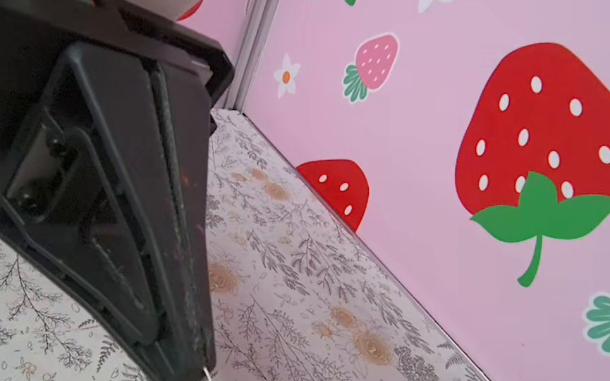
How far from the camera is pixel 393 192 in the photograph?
2.163 ft

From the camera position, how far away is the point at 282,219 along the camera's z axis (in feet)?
2.025

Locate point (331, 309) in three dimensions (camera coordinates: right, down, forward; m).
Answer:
(0.025, 0.120, 0.508)

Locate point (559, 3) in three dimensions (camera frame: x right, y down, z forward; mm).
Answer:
(239, -164, 535)

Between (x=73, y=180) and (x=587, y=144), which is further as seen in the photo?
(x=587, y=144)

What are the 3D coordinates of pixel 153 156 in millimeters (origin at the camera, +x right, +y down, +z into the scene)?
(-39, -8, 118)

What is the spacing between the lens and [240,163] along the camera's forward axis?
0.699 m

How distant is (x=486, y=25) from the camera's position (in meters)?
0.585

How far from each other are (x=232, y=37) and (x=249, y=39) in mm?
30

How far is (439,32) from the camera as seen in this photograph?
624 millimetres

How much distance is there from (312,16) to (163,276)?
0.718 metres

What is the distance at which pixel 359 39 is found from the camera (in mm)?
711

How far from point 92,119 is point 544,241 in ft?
1.669

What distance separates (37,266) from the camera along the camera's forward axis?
0.422 feet

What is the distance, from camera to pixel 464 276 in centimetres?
58.3

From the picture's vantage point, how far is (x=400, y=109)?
66.0 centimetres

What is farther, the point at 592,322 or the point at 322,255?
the point at 322,255

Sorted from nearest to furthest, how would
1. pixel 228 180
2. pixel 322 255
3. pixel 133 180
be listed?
pixel 133 180 < pixel 322 255 < pixel 228 180

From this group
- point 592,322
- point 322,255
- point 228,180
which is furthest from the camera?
point 228,180

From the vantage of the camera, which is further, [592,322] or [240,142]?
[240,142]

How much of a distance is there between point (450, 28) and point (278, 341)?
400mm

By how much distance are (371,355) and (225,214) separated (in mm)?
228

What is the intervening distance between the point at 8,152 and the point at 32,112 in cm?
1.7
